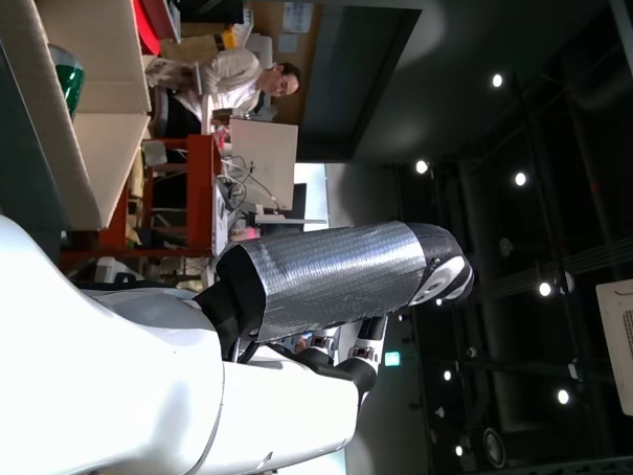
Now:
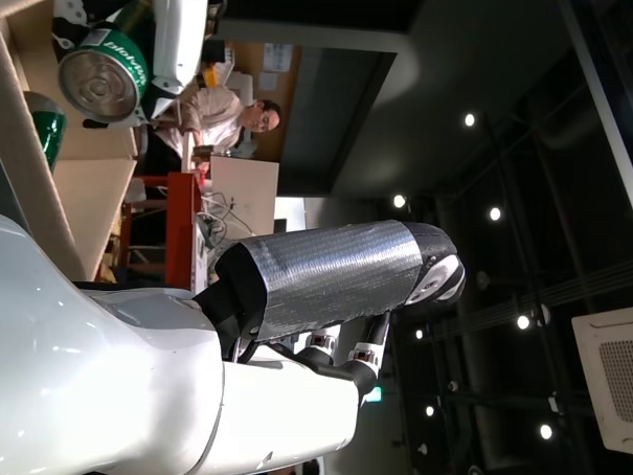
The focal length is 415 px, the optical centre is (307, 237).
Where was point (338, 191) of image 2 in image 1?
[359, 157]
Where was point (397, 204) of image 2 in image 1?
[419, 170]
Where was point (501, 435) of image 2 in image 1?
[519, 400]
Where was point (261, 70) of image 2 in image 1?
[280, 32]
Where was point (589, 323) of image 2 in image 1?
[614, 291]
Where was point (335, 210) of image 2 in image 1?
[356, 177]
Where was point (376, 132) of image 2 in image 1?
[398, 95]
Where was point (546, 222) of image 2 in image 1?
[574, 187]
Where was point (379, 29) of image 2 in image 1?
out of view
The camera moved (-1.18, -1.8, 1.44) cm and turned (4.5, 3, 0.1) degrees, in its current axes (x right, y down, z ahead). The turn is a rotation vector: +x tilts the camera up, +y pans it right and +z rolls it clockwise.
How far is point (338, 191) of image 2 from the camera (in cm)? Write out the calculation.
Match in image 1: (359, 157)
Lens distortion: small
With the camera's turn undone = (359, 157) rotated by (-4.5, -3, -0.1) degrees = (336, 191)
Disparity in x = 336 - 338 = -2 px, too small to triangulate
Estimated depth ~ 575.7 cm
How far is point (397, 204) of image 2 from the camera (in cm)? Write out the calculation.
Match in image 1: (419, 170)
Lens distortion: small
With the camera's turn undone = (419, 170) rotated by (-4.5, -3, -0.1) degrees = (395, 204)
Disparity in x = 395 - 397 = -2 px, too small to triangulate
Estimated depth ~ 594.0 cm
